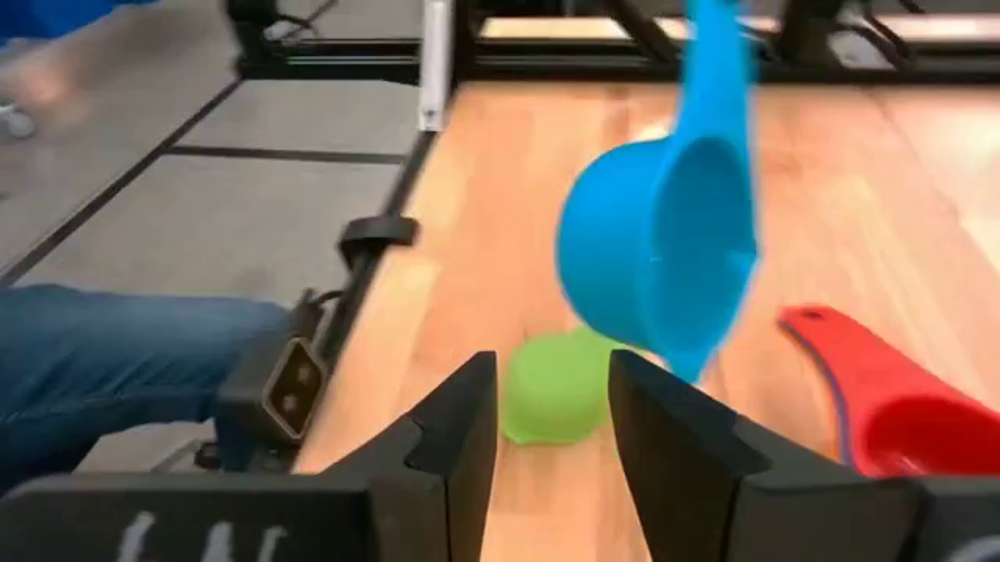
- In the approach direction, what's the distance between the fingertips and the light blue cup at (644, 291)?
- approximately 3.2 centimeters
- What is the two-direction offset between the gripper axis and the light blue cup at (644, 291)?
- right 2.8 centimeters / up 0.6 centimeters
